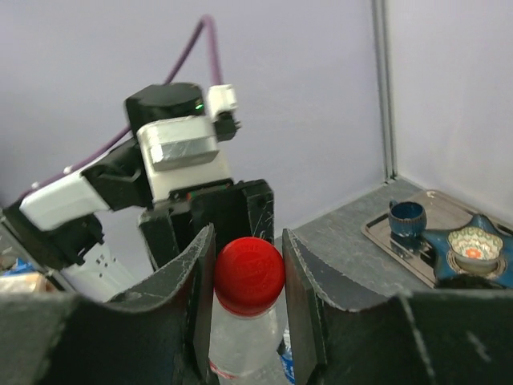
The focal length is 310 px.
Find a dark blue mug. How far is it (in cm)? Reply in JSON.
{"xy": [406, 216], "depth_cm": 78.8}
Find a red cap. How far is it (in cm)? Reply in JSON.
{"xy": [250, 266], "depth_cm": 13.5}
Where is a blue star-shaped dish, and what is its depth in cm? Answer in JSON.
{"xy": [446, 269], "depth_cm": 64.7}
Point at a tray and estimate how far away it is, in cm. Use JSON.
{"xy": [447, 212], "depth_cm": 79.7}
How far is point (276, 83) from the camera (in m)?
0.796
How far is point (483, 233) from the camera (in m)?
0.672
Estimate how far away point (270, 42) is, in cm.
74.7
